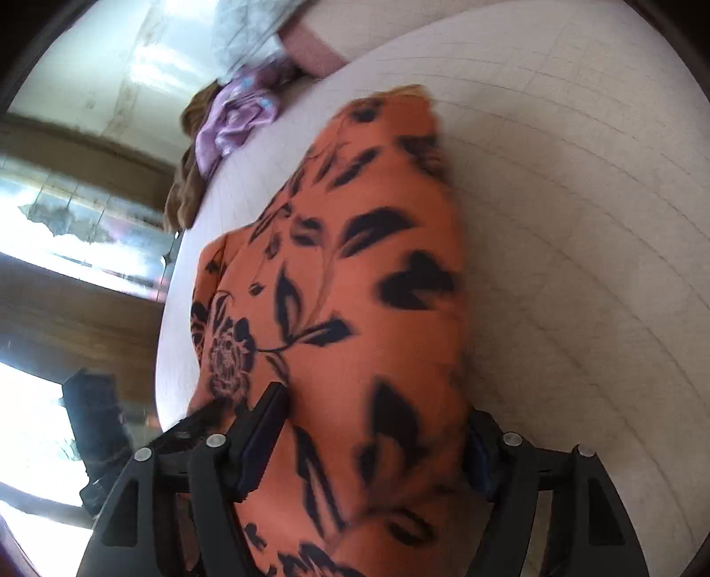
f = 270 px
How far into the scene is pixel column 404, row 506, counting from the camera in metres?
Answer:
approximately 0.067m
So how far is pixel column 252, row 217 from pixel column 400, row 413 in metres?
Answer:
approximately 0.324m
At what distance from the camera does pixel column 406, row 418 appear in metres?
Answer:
approximately 0.074m
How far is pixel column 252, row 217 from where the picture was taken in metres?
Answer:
approximately 0.319m
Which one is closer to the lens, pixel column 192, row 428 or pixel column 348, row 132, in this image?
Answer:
pixel column 348, row 132
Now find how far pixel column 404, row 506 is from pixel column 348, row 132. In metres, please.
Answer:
approximately 0.161m
